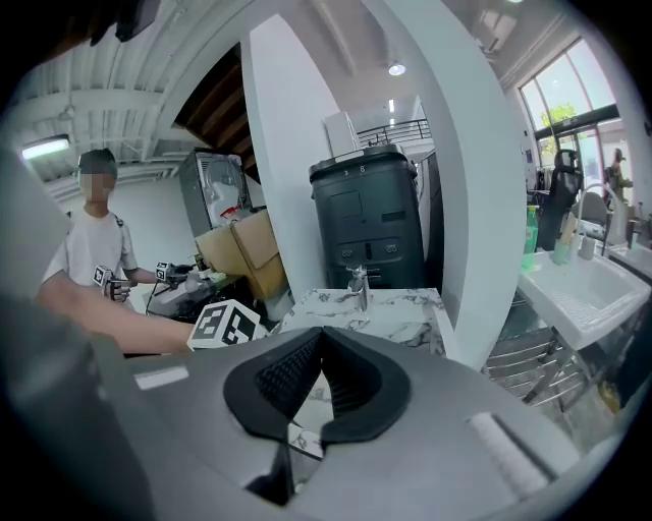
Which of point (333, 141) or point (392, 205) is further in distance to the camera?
point (333, 141)

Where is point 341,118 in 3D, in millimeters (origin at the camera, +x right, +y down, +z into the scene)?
(191, -1559, 1403)

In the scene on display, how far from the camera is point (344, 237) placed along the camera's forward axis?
31.36 inches

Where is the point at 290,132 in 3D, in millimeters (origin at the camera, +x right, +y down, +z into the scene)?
(-238, -857, 894)

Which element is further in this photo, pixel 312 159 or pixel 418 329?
pixel 312 159

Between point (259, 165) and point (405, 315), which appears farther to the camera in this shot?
point (259, 165)

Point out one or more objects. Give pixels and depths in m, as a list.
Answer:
- large dark bin (368, 219): 0.719 m

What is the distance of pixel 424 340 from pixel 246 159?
2.830 meters

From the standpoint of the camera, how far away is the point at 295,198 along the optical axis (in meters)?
0.928

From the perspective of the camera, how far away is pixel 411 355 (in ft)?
0.211

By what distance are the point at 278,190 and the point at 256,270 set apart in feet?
1.473

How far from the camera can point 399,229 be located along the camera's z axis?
69.0 centimetres

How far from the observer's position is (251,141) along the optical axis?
1.670m

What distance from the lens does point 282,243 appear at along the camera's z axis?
2.860 ft

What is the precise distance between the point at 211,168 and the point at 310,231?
1.229 meters

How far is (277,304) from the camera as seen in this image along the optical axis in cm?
94.8

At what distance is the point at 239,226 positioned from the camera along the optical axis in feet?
2.238

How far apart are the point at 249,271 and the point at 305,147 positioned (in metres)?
1.018
